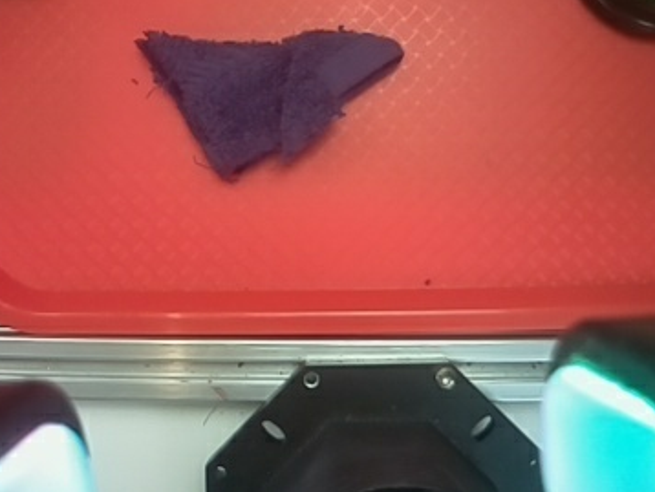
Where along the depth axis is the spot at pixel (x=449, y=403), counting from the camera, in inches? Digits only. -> 11.5
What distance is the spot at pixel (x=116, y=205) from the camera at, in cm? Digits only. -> 30.7
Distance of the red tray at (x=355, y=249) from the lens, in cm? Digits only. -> 31.0
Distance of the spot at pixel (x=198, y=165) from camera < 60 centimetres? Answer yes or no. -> Yes
